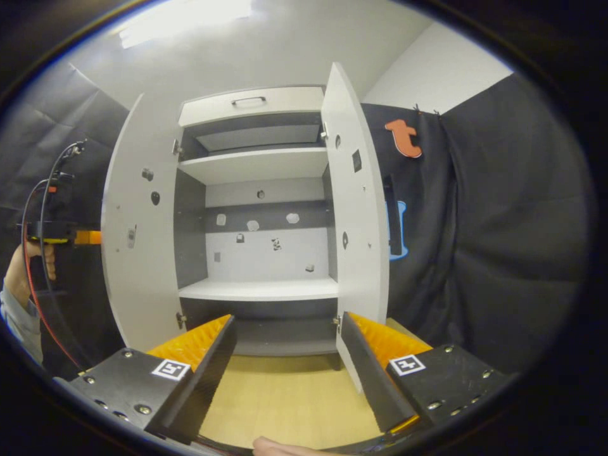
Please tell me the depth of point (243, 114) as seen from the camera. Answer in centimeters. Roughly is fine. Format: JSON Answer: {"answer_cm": 54}
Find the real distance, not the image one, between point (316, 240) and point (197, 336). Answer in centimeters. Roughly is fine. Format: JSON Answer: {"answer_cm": 72}
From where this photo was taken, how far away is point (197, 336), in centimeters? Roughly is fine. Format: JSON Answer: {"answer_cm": 10}
